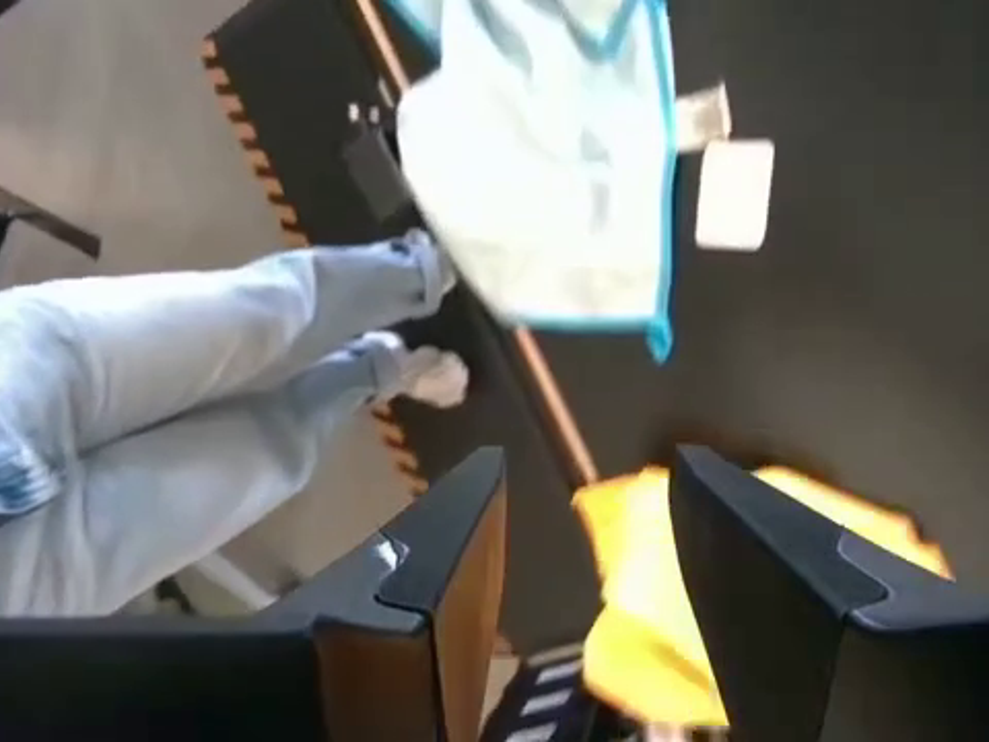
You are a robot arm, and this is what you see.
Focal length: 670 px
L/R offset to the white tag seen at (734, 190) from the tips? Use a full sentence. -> Laterally, the white tag seen at (734, 190) lies away from the gripper tips by 91 mm to the right.
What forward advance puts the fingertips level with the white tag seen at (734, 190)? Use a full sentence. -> Counting only the direction the gripper points, the white tag seen at (734, 190) is ahead of the jaw tips by 270 mm.
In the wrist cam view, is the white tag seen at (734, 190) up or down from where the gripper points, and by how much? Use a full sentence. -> In the wrist camera image, the vertical offset of the white tag seen at (734, 190) from the gripper's pointing line is 18 mm up.
